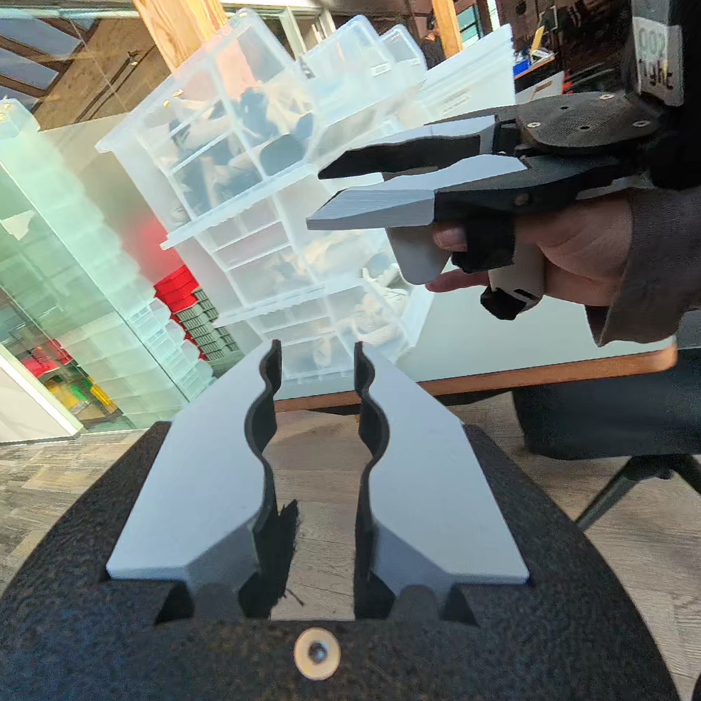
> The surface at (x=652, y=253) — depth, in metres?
0.21 m
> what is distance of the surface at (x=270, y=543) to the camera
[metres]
1.43 m
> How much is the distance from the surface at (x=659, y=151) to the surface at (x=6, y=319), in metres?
3.70 m
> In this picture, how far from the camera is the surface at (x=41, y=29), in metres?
2.13 m
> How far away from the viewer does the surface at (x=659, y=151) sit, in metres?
0.19 m
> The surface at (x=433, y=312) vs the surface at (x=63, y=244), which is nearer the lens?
the surface at (x=433, y=312)
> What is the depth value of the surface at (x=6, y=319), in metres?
2.70 m
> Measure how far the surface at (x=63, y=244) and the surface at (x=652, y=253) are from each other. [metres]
2.52 m
